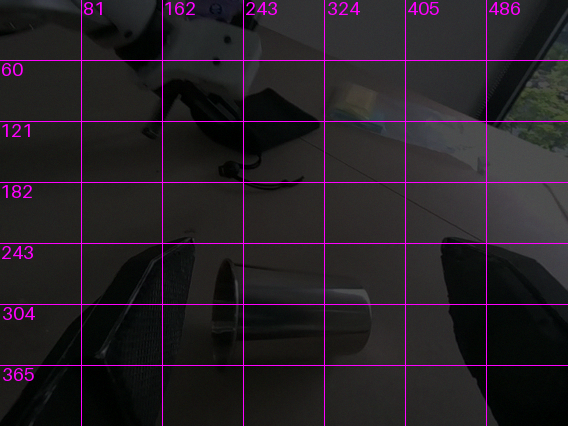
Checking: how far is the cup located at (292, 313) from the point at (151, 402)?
0.114 m
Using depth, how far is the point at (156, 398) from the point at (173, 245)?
0.035 m
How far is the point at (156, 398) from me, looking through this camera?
0.073 m
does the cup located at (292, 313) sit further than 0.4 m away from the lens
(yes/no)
no
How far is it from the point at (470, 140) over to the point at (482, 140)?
0.028 m
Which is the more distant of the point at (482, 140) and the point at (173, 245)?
the point at (482, 140)
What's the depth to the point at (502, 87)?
1.041 m
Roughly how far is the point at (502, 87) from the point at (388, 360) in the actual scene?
1.130 m
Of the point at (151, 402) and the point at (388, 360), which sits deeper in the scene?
the point at (388, 360)
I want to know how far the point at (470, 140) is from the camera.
0.531 m
